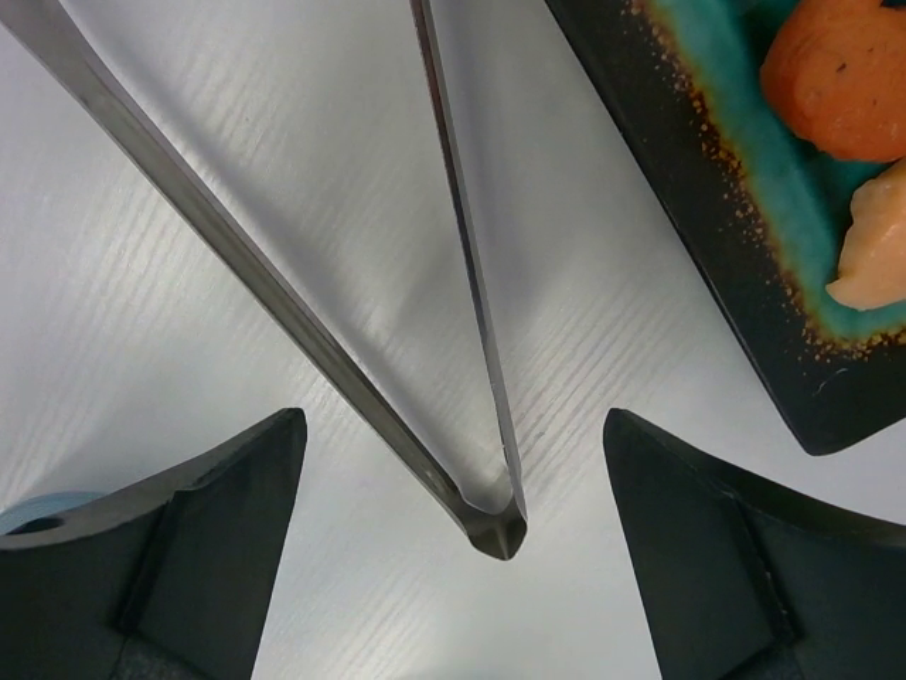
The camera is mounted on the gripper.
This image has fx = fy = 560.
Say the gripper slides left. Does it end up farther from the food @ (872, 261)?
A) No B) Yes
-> B
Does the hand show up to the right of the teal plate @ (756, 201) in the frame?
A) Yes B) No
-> B
